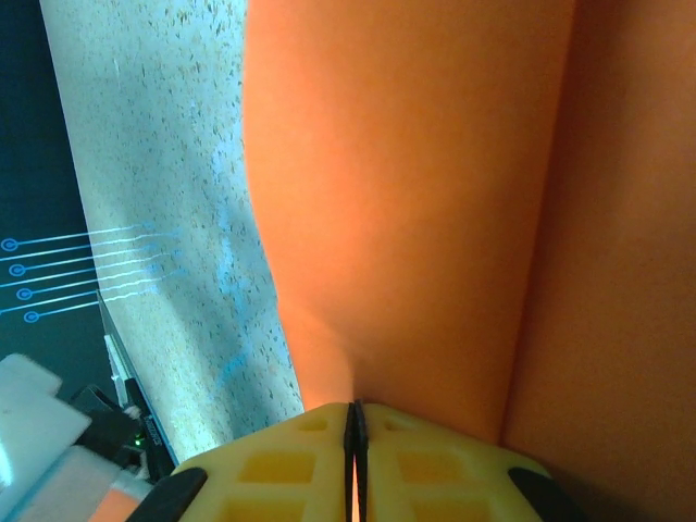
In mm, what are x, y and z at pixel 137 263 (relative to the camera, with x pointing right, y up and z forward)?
(-156, 1, 312)

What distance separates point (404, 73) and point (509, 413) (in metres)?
0.058

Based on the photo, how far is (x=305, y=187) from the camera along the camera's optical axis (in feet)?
0.314

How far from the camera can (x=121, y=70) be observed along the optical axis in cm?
22.9

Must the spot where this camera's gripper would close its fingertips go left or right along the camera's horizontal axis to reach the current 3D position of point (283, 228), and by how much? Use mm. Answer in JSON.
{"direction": "left", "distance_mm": 18}

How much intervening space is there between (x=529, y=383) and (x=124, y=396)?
583 mm

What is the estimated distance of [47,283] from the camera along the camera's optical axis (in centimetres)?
59.0

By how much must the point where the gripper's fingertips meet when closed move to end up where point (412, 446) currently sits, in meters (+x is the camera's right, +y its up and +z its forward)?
(0.009, 0.005, -0.024)

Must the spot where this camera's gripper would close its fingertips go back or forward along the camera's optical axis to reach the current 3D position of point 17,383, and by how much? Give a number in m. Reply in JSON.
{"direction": "forward", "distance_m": 0.018}

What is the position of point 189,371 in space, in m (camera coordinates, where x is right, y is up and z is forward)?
(-0.093, -0.062, 0.247)

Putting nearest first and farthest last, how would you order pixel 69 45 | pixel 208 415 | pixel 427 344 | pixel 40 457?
pixel 427 344
pixel 40 457
pixel 208 415
pixel 69 45

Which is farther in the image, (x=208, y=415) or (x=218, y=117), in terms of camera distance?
(x=208, y=415)

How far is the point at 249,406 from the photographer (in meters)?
0.172

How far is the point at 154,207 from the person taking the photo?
0.759ft

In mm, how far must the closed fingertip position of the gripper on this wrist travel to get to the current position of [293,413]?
51

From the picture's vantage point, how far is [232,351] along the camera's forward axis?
176 millimetres

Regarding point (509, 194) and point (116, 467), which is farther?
point (116, 467)

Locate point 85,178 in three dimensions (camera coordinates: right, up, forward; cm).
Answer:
(-29.2, 9.6, 46.6)

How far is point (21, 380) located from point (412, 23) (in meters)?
0.128

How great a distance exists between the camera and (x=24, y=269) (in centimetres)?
56.9

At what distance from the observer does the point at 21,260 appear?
1.848 feet

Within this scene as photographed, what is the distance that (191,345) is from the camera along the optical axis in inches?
9.02

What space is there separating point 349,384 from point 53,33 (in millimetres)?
499

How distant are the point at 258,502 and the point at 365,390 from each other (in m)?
0.042

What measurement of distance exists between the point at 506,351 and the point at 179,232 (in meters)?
0.171

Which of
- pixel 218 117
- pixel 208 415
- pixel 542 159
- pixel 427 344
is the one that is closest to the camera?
pixel 542 159

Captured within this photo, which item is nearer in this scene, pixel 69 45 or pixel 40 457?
pixel 40 457
